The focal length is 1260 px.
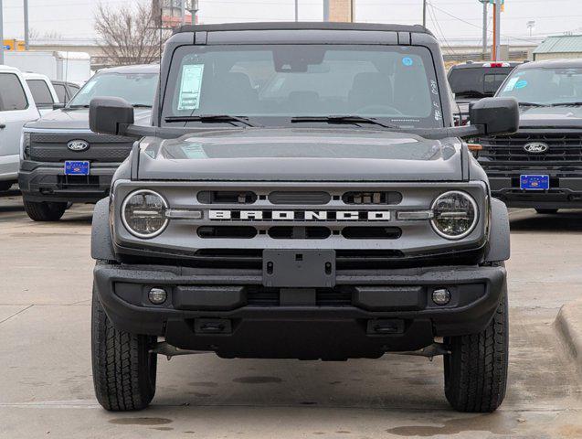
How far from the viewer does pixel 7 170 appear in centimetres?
1658

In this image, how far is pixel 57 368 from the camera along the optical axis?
22.6ft

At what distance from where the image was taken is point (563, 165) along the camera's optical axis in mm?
13789

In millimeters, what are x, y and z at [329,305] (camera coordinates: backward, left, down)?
(-5078, -155, 345)

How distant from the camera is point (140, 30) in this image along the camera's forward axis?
69.2 m

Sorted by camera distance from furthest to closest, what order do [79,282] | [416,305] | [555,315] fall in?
1. [79,282]
2. [555,315]
3. [416,305]

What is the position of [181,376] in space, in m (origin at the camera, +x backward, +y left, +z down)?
(-6.70, 0.58, 0.83)

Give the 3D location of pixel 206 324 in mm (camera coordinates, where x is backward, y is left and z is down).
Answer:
(-5176, 349, 430)

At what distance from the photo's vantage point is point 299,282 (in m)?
5.02

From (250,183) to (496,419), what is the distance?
1634mm

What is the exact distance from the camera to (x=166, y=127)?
20.7ft

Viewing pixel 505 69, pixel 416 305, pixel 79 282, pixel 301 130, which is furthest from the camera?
pixel 505 69

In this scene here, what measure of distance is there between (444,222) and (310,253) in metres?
0.58

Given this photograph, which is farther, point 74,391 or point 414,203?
point 74,391

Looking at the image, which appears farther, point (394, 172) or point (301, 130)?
point (301, 130)

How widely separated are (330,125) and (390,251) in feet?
4.21

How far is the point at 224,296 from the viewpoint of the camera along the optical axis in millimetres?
5043

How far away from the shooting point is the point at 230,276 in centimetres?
508

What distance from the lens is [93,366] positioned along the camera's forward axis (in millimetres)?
5594

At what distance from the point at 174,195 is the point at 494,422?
1.78m

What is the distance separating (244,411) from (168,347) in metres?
0.54

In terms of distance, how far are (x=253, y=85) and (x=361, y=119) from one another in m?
0.60

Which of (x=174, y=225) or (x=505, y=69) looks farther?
(x=505, y=69)
